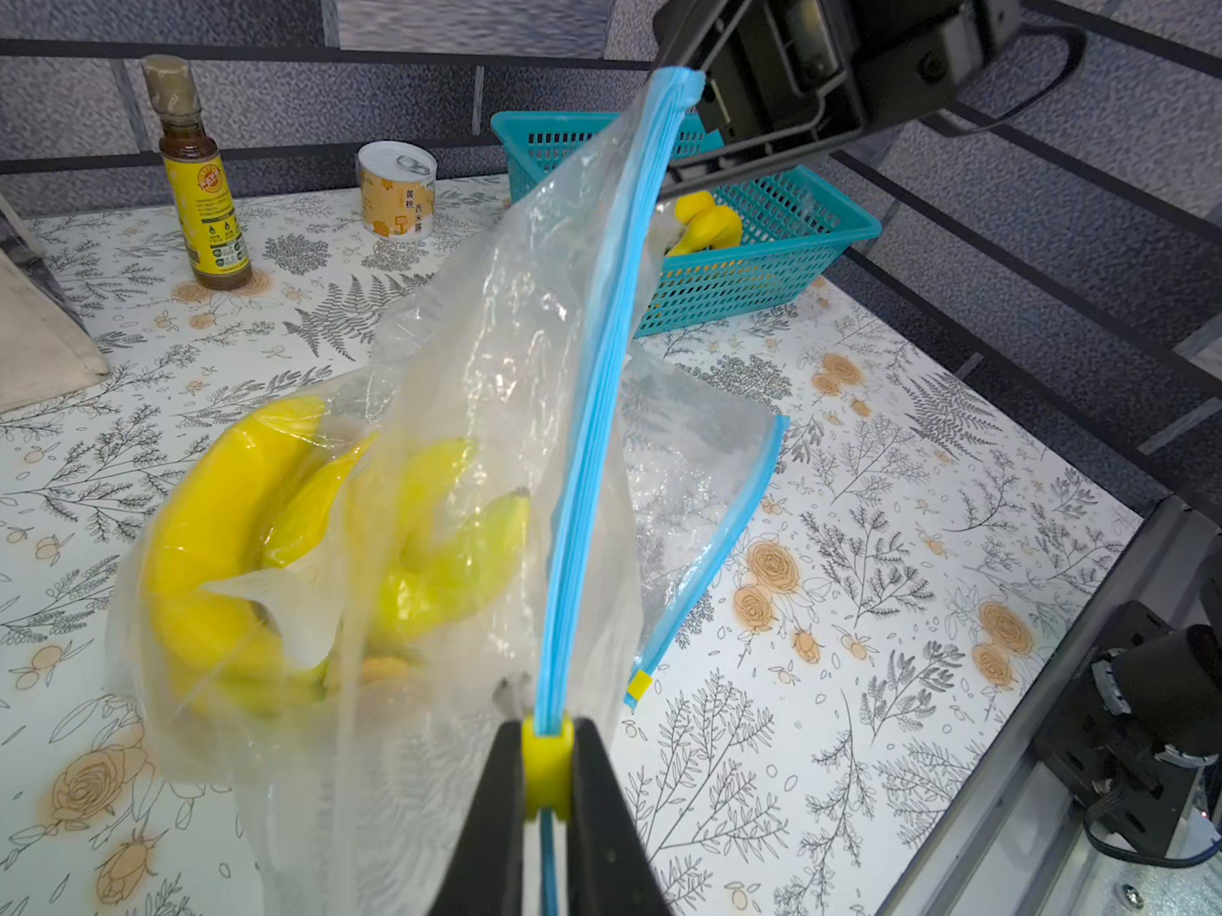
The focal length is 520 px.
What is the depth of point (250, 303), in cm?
44.2
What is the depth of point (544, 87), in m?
0.674
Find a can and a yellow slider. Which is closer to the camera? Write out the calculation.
Can: pixel (397, 189), depth ≈ 49.9 cm
Yellow slider: pixel (547, 764), depth ≈ 8.1 cm
Depths: 8.1 < 49.9
Closer: yellow slider
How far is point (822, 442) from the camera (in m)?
0.475
